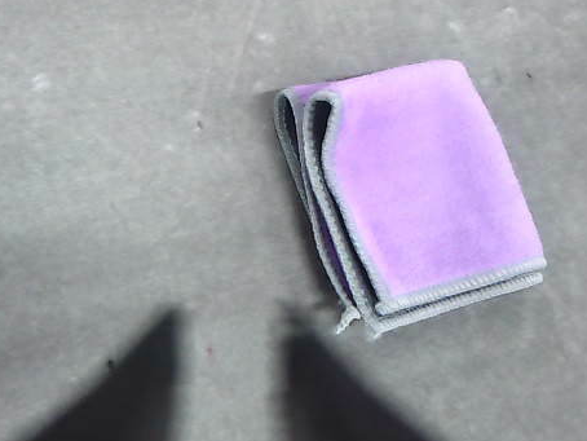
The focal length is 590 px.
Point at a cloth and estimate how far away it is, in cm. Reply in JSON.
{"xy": [419, 188], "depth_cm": 29.4}
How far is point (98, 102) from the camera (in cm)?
29.5
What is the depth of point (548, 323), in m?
0.311
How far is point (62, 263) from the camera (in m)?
0.262
